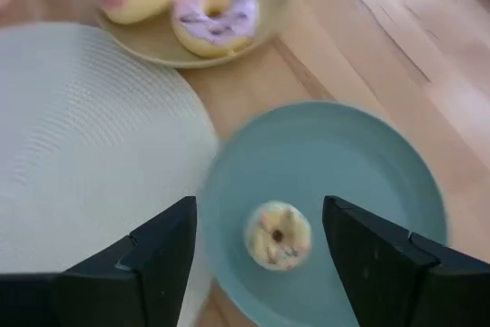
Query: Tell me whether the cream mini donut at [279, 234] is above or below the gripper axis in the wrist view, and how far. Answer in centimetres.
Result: 6.1 cm down.
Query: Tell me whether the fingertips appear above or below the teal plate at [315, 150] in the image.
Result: Below.
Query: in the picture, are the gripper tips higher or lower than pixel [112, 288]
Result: Higher.
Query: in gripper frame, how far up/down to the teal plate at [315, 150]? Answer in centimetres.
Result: 2.1 cm down.
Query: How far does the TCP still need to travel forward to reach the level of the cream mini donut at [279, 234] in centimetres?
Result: ~7.7 cm.
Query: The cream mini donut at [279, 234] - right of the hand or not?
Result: Yes.
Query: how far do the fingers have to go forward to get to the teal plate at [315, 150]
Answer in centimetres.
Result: ~14.1 cm.
